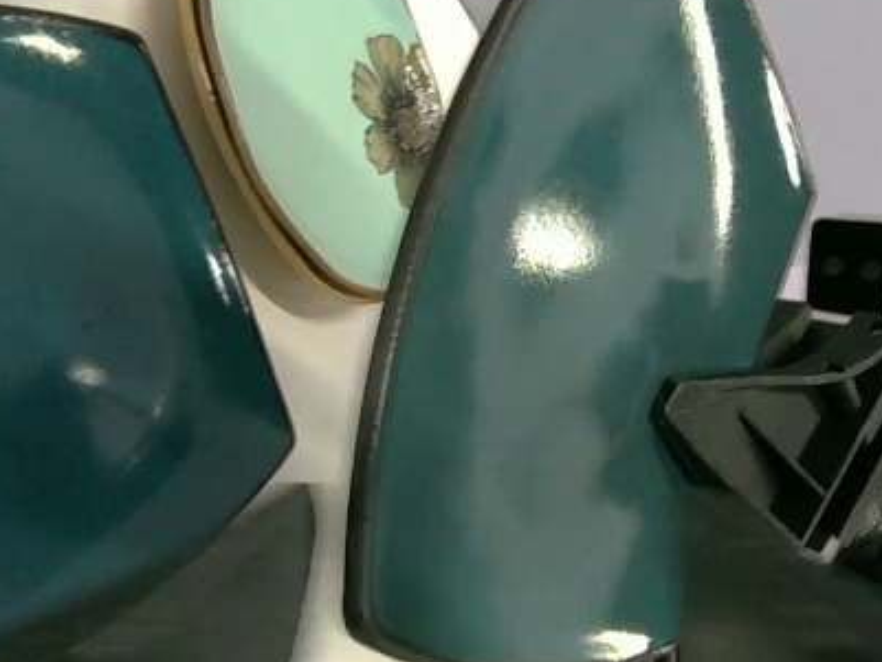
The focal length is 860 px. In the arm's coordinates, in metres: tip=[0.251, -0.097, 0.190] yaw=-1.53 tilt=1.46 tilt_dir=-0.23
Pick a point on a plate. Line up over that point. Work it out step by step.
Plate: pixel (62, 410)
Going straight down, the gripper lands at: (376, 515)
Offset right in the image ~ 0.034 m (measured parallel to the ground, though from here the point appears left of the landing spot)
Offset up in the image ~ 0.056 m
Image right, in the arm's axes = (cos(yaw), sin(yaw)) = (cos(-1.53), sin(-1.53)) = (0.041, -0.999)
Image up, in the arm's axes = (-sin(yaw), cos(yaw)) = (0.999, 0.041)
Move = offset right * image right + offset up * image up = 0.034 * (0.041, -0.999) + 0.056 * (0.999, 0.041) = (0.057, -0.032) m
New position = tip + move = (0.251, -0.097) + (0.057, -0.032) = (0.308, -0.129) m
Distance to move = sqrt(0.057**2 + (-0.032)**2) = 0.065 m
Lined up before the move (within 0.02 m)? 0.065 >= 0.02, so no
